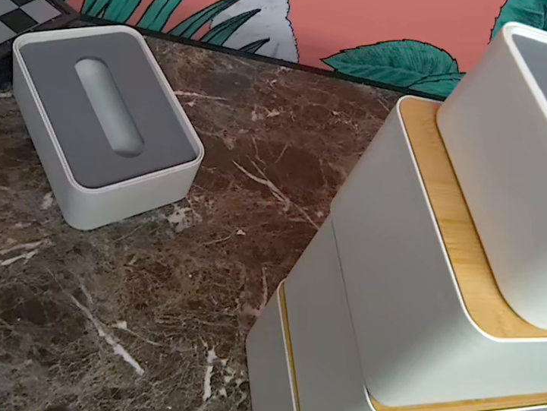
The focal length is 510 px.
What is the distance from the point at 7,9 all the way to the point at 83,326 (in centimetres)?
31.6

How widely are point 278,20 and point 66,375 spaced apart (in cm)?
47.4

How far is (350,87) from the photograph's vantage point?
2.372 feet

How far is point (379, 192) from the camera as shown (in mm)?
275

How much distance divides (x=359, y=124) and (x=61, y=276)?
406mm

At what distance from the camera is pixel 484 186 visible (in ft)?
0.744

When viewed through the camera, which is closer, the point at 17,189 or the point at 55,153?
the point at 55,153

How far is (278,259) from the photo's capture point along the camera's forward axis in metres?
0.535

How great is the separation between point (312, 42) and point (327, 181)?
0.734ft

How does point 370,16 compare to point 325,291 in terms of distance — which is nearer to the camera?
point 325,291

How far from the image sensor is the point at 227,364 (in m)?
0.464

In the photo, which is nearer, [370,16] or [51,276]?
[51,276]

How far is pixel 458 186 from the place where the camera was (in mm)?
246

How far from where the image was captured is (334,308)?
0.323 meters

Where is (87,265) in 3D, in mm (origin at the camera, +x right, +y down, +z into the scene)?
(-157, 45, 467)

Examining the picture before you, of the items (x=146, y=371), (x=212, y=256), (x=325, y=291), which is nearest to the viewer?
(x=325, y=291)

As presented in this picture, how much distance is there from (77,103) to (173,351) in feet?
0.735

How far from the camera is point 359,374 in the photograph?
0.944 ft

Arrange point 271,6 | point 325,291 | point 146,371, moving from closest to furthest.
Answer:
point 325,291 < point 146,371 < point 271,6

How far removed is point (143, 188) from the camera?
469mm

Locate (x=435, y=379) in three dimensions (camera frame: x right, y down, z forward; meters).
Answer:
(0.079, 0.076, 0.248)

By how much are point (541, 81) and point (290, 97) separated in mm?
477

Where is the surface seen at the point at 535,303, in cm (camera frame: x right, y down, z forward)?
(10.7, 3.7, 20.4)
